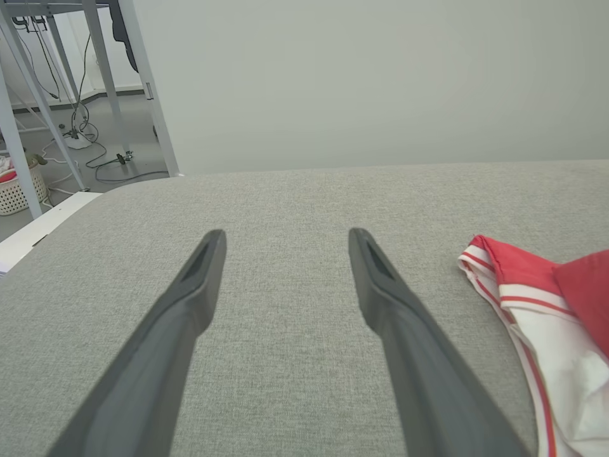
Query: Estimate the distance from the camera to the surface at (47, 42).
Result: 190.7 centimeters
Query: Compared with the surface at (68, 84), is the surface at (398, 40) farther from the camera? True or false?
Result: false
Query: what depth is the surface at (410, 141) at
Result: 66.2 centimeters
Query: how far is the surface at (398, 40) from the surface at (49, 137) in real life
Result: 231.6 centimeters
